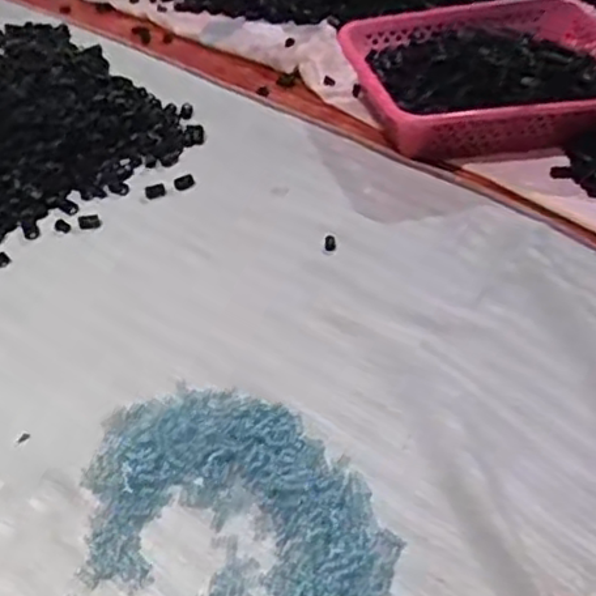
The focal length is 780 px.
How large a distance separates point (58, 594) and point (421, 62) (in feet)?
2.116

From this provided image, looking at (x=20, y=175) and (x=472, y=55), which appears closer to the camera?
(x=20, y=175)

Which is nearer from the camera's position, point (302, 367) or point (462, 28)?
point (302, 367)

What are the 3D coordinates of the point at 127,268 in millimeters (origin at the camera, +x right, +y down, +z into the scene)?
(-151, -26, 695)

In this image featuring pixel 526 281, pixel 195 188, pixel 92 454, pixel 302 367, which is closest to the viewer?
pixel 92 454

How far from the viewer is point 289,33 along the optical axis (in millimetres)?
1053

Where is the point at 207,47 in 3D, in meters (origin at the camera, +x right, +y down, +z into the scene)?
(-0.118, -0.326, 1.017)

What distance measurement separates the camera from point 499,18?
3.163ft

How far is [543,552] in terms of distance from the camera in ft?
1.688

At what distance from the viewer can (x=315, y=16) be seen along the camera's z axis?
110.0cm

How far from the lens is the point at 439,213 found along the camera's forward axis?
77.9cm

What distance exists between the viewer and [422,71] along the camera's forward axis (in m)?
0.848

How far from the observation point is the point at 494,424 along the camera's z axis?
1.904 ft

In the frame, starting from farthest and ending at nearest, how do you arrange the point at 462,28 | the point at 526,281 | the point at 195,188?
the point at 462,28
the point at 195,188
the point at 526,281

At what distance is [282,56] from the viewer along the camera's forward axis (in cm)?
97.4

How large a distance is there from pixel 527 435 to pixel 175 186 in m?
0.418

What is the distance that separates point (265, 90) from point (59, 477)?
560 millimetres

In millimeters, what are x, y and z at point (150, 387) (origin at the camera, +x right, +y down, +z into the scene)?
(-112, 68, 599)

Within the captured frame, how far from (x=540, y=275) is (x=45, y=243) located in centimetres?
45.1

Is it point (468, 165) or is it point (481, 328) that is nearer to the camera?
point (481, 328)

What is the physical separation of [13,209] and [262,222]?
230 millimetres

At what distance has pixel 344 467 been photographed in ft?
1.814

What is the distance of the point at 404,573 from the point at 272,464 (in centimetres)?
11.2
